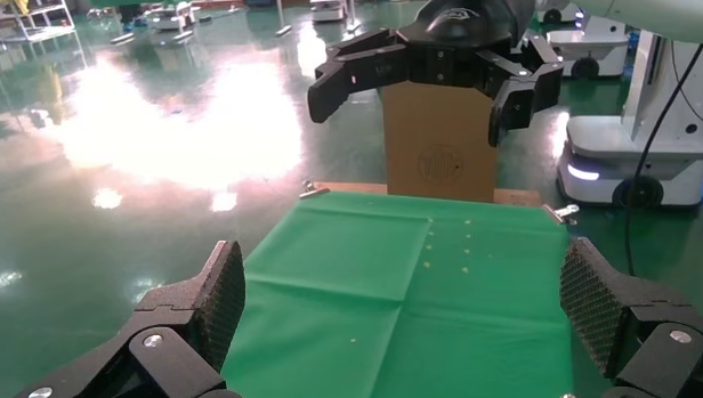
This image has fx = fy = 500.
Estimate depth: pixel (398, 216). 104.5 cm or so.
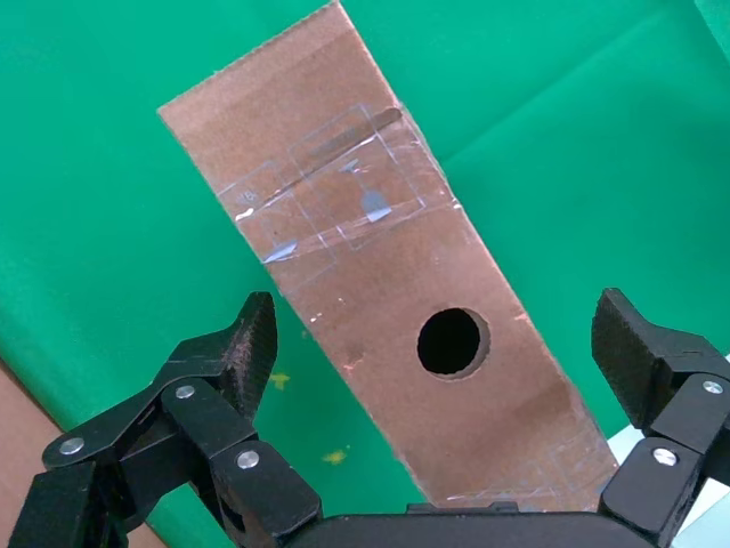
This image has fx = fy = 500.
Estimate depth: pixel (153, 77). 33.6 cm or so.
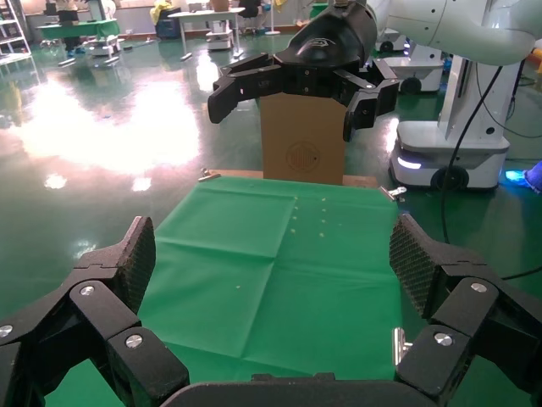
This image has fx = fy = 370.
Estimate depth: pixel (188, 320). 67.4 cm or so.
